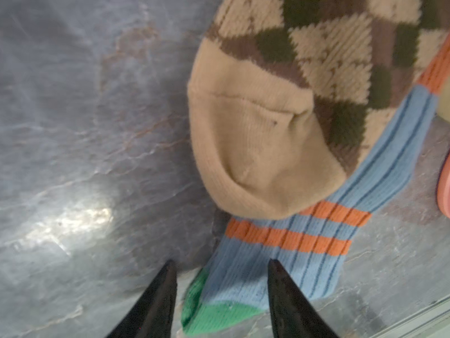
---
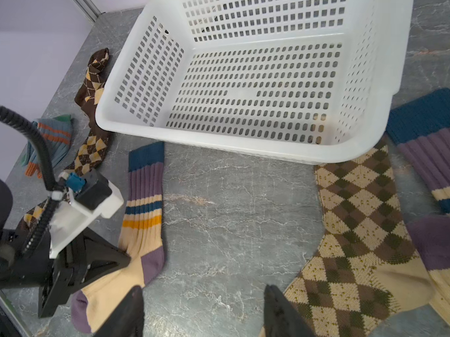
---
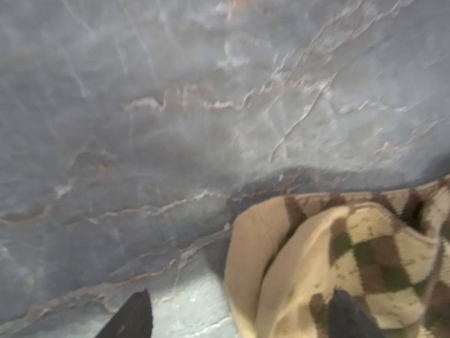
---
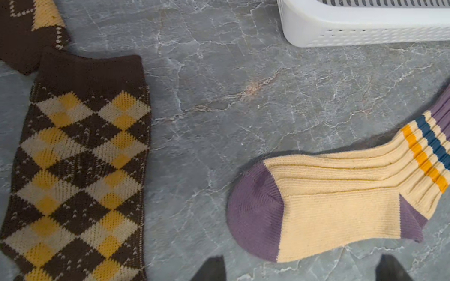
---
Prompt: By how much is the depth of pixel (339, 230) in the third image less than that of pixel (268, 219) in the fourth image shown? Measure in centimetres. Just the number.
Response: 10.5

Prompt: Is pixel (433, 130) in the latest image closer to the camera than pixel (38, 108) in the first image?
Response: no

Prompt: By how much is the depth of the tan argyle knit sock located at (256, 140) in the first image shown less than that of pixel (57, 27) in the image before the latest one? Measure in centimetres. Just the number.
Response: 3.0

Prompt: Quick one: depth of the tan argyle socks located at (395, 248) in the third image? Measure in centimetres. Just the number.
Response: 13.6

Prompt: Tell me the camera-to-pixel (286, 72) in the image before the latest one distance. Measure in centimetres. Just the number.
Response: 13.1

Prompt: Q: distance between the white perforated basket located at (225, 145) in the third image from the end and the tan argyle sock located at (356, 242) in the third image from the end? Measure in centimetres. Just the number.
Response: 16.4

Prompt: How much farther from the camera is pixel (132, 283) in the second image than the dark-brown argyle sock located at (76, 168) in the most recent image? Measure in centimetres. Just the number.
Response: 8.0

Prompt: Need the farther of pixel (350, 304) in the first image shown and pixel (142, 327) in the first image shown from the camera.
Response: pixel (350, 304) in the first image shown

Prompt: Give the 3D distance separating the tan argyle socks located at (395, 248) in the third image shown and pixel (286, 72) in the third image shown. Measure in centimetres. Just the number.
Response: 9.4

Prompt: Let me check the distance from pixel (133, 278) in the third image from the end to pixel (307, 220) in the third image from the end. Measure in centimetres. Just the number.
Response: 25.2

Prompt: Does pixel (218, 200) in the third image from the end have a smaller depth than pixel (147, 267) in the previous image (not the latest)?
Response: no

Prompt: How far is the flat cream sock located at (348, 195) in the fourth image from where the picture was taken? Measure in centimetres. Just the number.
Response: 24.3

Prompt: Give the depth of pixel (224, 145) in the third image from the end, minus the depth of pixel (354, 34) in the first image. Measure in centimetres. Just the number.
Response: 16.1

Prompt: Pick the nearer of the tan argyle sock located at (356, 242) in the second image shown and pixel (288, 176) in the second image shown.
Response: tan argyle sock located at (356, 242) in the second image shown

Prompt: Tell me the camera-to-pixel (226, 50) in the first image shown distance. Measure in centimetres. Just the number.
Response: 6.3

